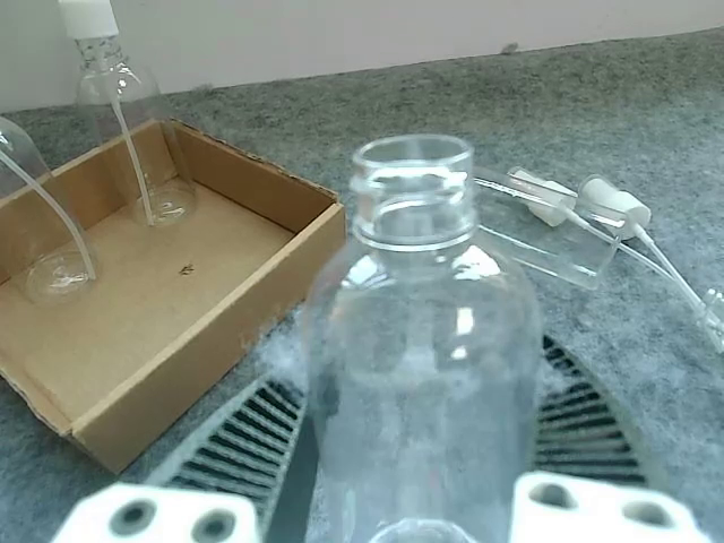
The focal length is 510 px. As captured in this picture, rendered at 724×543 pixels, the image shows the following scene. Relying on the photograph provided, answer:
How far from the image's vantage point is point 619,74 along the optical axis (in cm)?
41.3

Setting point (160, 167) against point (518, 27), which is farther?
point (518, 27)

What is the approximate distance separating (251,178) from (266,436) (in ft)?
0.71

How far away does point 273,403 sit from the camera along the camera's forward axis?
10.6cm

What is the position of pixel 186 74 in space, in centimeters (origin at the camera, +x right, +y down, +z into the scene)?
(-14.0, -15.7, 41.1)

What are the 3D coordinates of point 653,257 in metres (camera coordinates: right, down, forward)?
(0.159, -0.007, 0.280)

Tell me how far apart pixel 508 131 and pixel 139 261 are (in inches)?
10.26

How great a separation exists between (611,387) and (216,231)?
22.3 cm

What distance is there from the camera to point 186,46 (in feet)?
1.30

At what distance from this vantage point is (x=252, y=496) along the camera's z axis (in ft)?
0.28

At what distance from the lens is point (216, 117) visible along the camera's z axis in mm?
391

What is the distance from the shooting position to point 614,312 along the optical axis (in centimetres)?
25.5

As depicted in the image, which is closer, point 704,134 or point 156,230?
point 156,230

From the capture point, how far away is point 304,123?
0.38 meters

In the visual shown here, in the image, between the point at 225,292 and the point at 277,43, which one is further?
the point at 277,43

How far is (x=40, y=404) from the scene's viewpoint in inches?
7.42

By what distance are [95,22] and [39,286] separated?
0.14m

